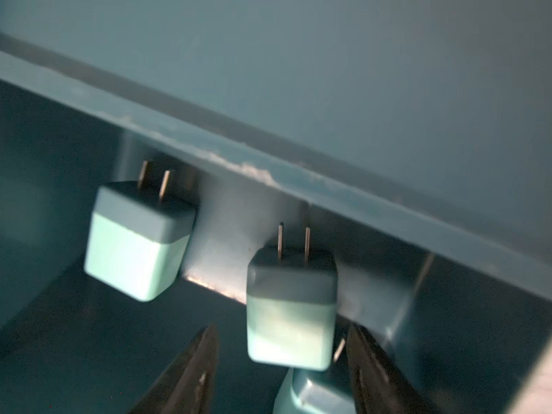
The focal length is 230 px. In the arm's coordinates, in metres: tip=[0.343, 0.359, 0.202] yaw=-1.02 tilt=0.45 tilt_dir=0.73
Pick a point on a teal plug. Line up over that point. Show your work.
Teal plug: at (290, 308)
Where the gripper would land: (286, 332)
Gap right in the picture ≈ 0.002 m
Gap up in the picture ≈ 0.011 m
Picture right, in the arm's axes = (cos(yaw), sin(yaw)) = (cos(-1.02), sin(-1.02)) = (0.523, -0.852)
Picture up, in the arm's axes = (-sin(yaw), cos(yaw)) = (0.852, 0.523)
Move = gap right · picture right + gap up · picture up = 0.002 · (0.523, -0.852) + 0.011 · (0.852, 0.523) = (0.010, 0.004) m
Goal = tip + move = (0.343, 0.359) + (0.010, 0.004) = (0.353, 0.363) m
Length of the move = √(0.010² + 0.004²) = 0.011 m
Already lined up (within 0.02 m)? 0.011 < 0.02, so yes
